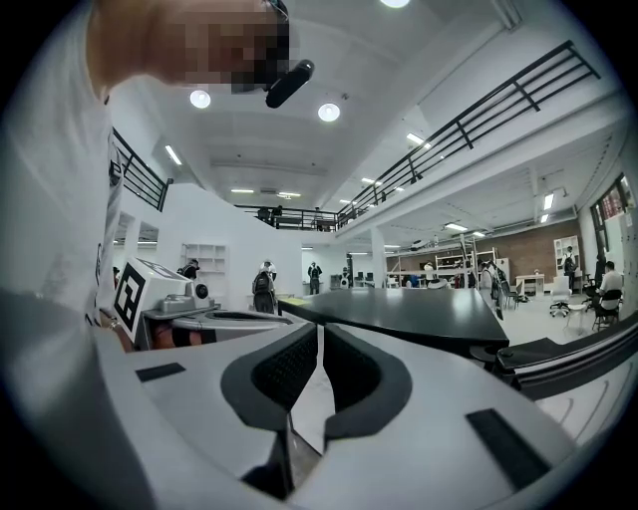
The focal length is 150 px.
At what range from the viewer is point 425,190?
6.877 feet

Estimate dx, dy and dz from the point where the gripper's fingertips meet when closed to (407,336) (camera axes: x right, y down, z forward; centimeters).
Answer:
(10.9, 4.4, 4.2)

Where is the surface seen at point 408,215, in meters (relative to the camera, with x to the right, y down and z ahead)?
(1.719, -0.718, 2.640)

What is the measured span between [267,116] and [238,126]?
886 mm

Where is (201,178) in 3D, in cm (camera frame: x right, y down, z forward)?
(-428.8, -271.0, 440.1)

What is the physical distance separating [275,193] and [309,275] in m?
3.885

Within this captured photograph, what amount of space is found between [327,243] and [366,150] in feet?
10.406

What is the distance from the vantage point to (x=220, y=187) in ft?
18.599

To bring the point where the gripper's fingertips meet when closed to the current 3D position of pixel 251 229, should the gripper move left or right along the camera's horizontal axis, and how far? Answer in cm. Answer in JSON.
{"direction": "left", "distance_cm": 186.2}

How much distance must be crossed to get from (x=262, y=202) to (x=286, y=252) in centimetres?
320.9

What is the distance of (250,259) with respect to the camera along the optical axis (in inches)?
149.83

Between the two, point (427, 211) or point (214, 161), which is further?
point (214, 161)

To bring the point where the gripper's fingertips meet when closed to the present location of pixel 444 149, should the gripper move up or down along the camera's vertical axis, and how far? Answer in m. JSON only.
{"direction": "up", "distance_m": 1.734}

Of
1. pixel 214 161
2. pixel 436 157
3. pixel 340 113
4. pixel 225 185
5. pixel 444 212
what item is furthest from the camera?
pixel 225 185

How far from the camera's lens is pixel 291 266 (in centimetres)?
437.9

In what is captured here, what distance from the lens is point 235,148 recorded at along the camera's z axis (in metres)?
3.872

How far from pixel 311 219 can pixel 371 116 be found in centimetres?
395.6

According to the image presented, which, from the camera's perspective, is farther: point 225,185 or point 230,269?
point 225,185

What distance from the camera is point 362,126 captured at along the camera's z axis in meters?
3.202

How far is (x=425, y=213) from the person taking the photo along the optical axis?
97.44 inches

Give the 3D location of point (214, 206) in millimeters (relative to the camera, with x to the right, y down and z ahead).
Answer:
(-2849, -1261, 3574)

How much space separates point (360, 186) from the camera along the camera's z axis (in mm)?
5383

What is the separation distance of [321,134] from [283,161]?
1684 mm

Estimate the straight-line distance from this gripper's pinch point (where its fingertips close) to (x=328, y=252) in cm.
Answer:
522.1

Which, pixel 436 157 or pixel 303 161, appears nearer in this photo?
pixel 436 157

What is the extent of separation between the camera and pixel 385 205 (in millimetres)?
2940

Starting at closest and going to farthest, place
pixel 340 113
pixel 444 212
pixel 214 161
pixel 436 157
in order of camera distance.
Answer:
pixel 436 157, pixel 444 212, pixel 340 113, pixel 214 161
